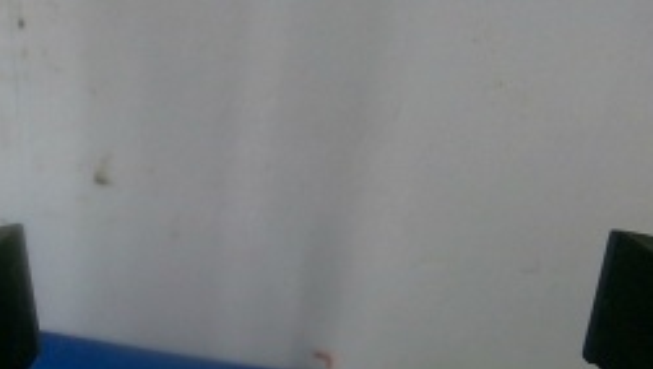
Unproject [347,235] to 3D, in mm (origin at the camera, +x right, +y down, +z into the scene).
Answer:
(8, 23, 255)

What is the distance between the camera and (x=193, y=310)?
26.6cm

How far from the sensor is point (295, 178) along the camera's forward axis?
250 mm

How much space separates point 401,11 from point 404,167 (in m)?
0.063

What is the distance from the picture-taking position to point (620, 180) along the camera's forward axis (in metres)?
0.248

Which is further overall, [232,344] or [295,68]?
[232,344]

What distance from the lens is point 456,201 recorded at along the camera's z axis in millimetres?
251

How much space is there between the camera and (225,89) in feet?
0.794

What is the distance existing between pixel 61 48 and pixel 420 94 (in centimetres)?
15.6

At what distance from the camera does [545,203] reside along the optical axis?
0.823 feet

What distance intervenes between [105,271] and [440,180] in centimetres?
16.2

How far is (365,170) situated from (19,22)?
6.50 inches

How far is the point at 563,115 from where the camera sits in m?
0.242

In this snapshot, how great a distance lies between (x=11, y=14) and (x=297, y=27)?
0.126 meters

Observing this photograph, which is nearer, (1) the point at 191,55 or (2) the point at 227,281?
(1) the point at 191,55

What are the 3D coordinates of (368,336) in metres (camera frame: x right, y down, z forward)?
(0.019, 0.072, 0.266)

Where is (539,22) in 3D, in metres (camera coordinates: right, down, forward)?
(0.081, -0.062, 0.235)

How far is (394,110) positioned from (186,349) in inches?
5.97

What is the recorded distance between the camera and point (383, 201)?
0.252m

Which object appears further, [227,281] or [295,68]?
[227,281]

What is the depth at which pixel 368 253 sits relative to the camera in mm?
257
